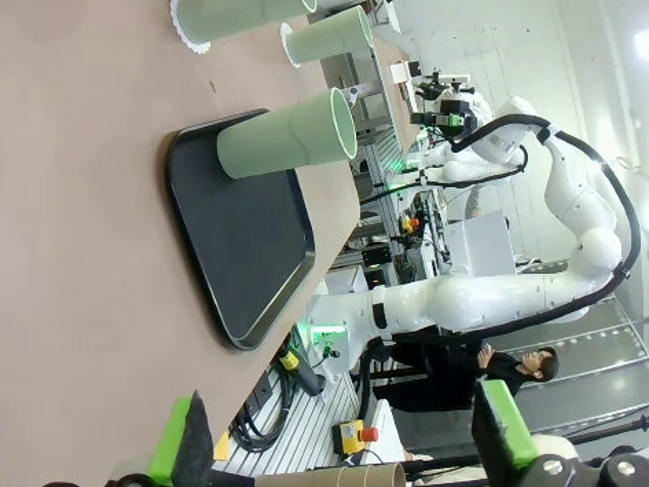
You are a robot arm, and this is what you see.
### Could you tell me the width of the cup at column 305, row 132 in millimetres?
71 millimeters.

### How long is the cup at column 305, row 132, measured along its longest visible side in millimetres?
171 millimeters.

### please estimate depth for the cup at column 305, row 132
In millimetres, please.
553 millimeters.

